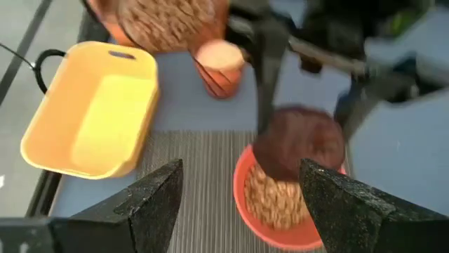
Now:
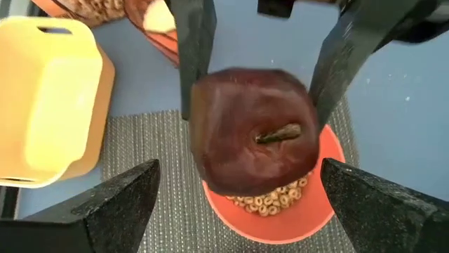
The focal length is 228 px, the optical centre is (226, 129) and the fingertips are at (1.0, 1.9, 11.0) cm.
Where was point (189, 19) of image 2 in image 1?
[274, 71]
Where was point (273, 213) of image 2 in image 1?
[285, 227]
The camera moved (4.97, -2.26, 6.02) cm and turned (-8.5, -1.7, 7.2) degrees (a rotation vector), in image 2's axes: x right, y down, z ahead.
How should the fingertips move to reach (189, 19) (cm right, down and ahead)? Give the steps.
Match in image 1: (274, 71)
Lens distortion: small
Without the rotation = (274, 71) rotated by (8.5, 1.7, -7.2) degrees = (274, 26)
Disparity in x = 274 − 189 = 85 px
Pixels from centre = 274 − 226 = 48 px
Depth = (focal length × move right − pixels from centre × move ahead) ÷ disparity = (228 × 4.97 − 48 × 6.02) ÷ 85 = (1133.16 − 288.96) ÷ 85 = 844.2 ÷ 85 = 9.9 cm
Right of the camera = (x − centre x) × depth ÷ focal length = (189 − 226) × 9.9 ÷ 228 = -1.6 cm
Down from the camera = (y − centre y) × depth ÷ focal length = (19 − 129) × 9.9 ÷ 228 = -4.8 cm
Offset = (right, down, depth) − fingertips = (-1.6, -4.8, 9.9) − (1.0, 1.9, 11.0) = (-2.6, -6.7, -1.1) cm
Would closing now pinch that exact spot? no
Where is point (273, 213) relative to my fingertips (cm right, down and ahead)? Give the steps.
Match in image 1: (285, 227)
Lens distortion: small
Without the rotation = (285, 227) rotated by (8.5, 1.7, -7.2) degrees = (299, 182)
Disparity in y = 182 − 213 = -31 px
Pixels from centre = 182 − 129 = 53 px
Depth = (focal length × move down − pixels from centre × move ahead) ÷ disparity = (228 × (-2.26) − 53 × 6.02) ÷ (-31) = (-515.28 − 319.06) ÷ (-31) = -834.34 ÷ (-31) = 26.9 cm
Right of the camera = (x − centre x) × depth ÷ focal length = (273 − 226) × 26.9 ÷ 228 = 5.5 cm
Down from the camera = (y − centre y) × depth ÷ focal length = (213 − 129) × 26.9 ÷ 228 = 9.9 cm
Offset = (right, down, depth) − fingertips = (5.5, 9.9, 26.9) − (1.0, 1.9, 11.0) = (4.5, 8.0, 15.9) cm
Would closing now pinch that exact spot? no
